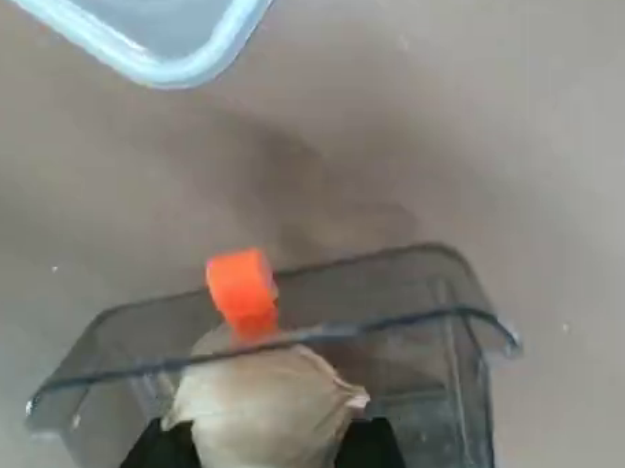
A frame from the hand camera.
Query: distance from camera to the spot at (206, 233)?
Options: 22.0 cm | 10.2 cm | 47.1 cm | 4.8 cm
Result: 22.0 cm
Query: distance from camera to the spot at (389, 55)?
Options: 18.8 cm | 10.2 cm
Result: 18.8 cm
Query: distance from camera to the spot at (601, 262)?
Options: 93.9 cm | 21.9 cm | 35.6 cm | 57.8 cm
Result: 21.9 cm
Query: distance from camera to the spot at (266, 107)?
Options: 2.7 cm | 5.3 cm | 19.7 cm | 10.2 cm
Result: 19.7 cm
Query: distance from camera to the spot at (561, 107)?
Options: 19.4 cm | 40.4 cm | 4.5 cm | 9.3 cm
Result: 19.4 cm
Query: distance from camera to the spot at (513, 170)?
Options: 20.4 cm | 13.3 cm
Result: 20.4 cm
